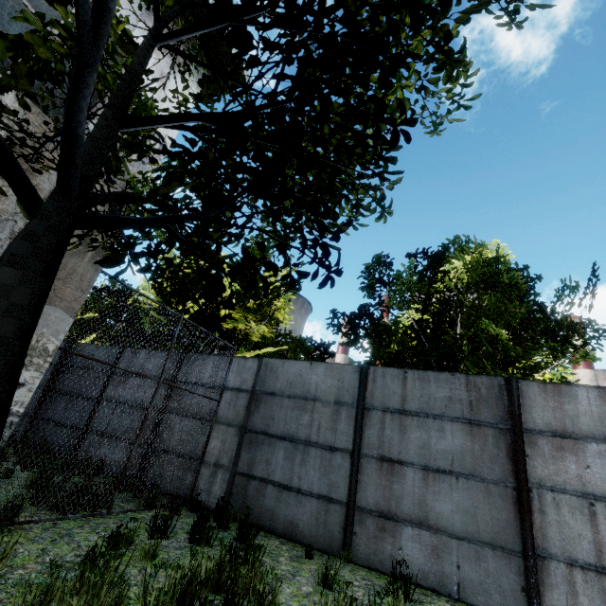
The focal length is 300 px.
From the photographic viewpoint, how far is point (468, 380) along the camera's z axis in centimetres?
620

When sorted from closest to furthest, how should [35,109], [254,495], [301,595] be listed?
[301,595] < [35,109] < [254,495]

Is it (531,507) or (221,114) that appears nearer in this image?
(221,114)

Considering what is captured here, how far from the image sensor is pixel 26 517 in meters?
4.63

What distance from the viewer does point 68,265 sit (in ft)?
15.6

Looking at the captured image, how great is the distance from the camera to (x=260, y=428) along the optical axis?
7434mm

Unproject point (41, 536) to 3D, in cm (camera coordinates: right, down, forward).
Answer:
(-357, 318, 413)

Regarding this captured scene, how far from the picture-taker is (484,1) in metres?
2.33

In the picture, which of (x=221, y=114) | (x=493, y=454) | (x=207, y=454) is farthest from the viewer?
(x=207, y=454)

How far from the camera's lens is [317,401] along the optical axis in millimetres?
7184

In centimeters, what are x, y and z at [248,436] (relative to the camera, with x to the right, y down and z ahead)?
(-134, 328, 747)

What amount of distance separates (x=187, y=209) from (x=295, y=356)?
1074cm

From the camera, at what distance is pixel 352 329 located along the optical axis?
12.5 metres

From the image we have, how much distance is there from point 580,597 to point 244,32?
8451mm

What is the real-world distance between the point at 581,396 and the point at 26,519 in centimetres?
945

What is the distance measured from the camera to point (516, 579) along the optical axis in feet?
15.7

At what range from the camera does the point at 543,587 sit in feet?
15.3

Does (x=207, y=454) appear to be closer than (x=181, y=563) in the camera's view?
No

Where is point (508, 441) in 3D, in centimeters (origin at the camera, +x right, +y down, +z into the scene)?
(376, 253, 554)

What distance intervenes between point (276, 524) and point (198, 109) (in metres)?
8.14

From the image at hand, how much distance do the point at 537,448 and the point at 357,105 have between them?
20.8 ft

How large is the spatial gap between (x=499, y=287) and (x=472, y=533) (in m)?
8.21
